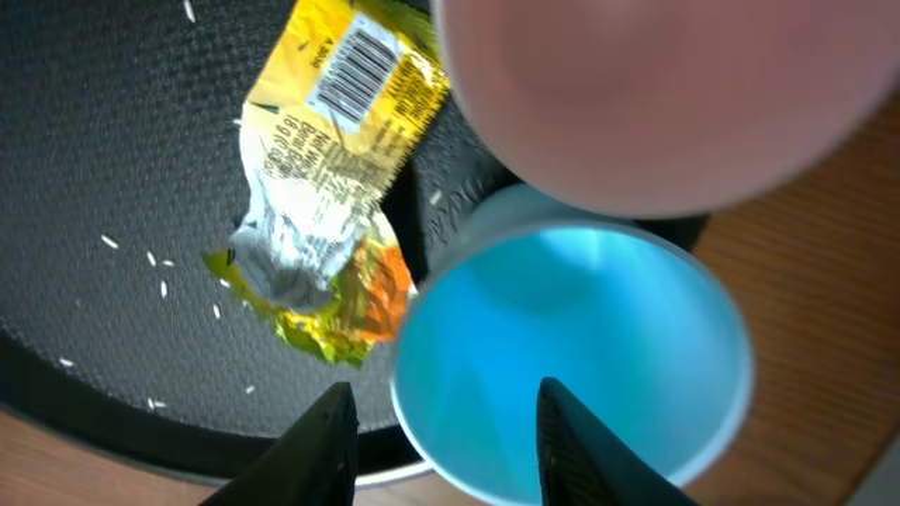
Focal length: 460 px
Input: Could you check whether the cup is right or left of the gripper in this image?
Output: Right.
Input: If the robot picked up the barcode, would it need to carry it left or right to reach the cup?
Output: Right.
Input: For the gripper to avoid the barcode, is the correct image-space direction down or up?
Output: Down.
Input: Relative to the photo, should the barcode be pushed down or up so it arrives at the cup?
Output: Down.
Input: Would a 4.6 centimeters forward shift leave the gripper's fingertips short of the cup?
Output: Yes.
